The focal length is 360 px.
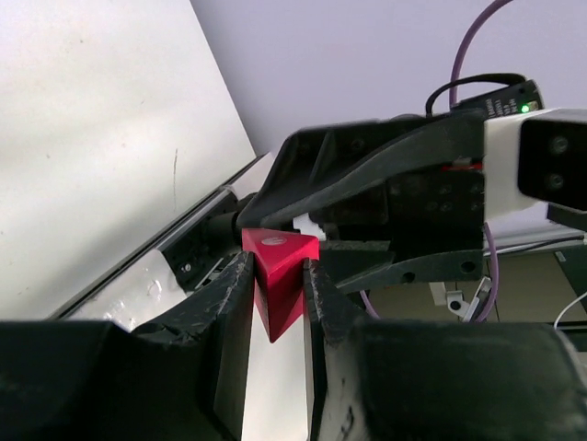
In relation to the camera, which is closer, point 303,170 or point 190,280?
point 303,170

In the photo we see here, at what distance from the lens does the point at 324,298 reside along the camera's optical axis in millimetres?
96

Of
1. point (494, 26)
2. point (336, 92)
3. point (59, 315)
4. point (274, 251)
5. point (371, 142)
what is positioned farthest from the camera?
point (336, 92)

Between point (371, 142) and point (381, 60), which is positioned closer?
point (371, 142)

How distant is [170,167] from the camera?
1.751ft

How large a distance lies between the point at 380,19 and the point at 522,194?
1.698ft

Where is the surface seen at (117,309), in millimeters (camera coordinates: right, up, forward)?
(-201, -102, 408)

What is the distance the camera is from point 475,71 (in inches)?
23.45

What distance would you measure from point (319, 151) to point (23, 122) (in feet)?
1.111

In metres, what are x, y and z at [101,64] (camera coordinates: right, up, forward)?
(-0.245, 0.198, 0.458)

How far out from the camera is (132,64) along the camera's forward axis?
1.649ft

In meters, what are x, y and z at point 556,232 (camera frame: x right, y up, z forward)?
(0.485, -0.022, 0.660)

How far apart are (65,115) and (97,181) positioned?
0.079 metres

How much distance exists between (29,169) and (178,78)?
0.301m

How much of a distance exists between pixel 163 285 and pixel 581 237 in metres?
0.719

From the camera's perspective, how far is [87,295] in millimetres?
392

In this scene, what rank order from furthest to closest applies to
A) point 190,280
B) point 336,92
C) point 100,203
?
1. point 336,92
2. point 190,280
3. point 100,203

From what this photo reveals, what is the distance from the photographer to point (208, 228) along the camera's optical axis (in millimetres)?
543

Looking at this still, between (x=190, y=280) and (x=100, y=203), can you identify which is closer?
(x=100, y=203)

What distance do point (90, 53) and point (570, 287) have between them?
97.6 cm

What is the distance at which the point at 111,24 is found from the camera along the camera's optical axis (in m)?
0.484

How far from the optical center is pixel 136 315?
0.428m

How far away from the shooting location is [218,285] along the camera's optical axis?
10.3 centimetres
